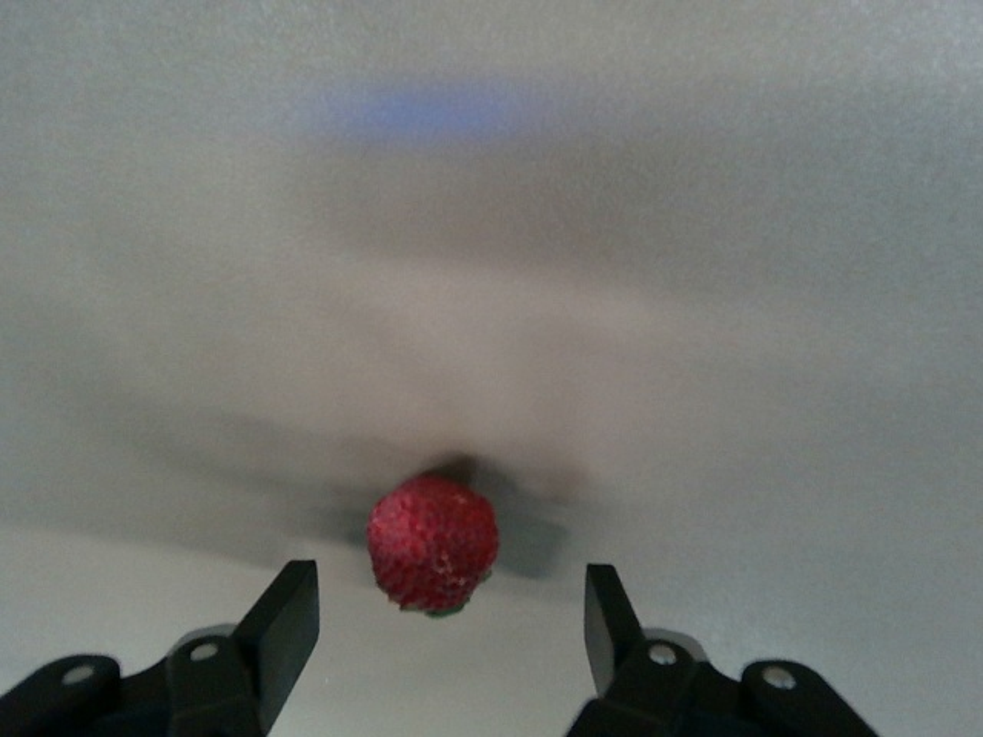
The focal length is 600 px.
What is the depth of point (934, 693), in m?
0.190
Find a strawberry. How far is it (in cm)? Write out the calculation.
Position in the image: (432, 530)
Edge pixels: (408, 608), (451, 480)
Size in pixels = √((451 − 408)² + (608 − 480)²) = 135 px
Real size ≈ 3.0 cm
Distance = focal length × real size ÷ size in pixels = 600 × 3.0 ÷ 135 = 13.3 cm
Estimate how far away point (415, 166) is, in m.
0.118
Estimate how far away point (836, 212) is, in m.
0.119
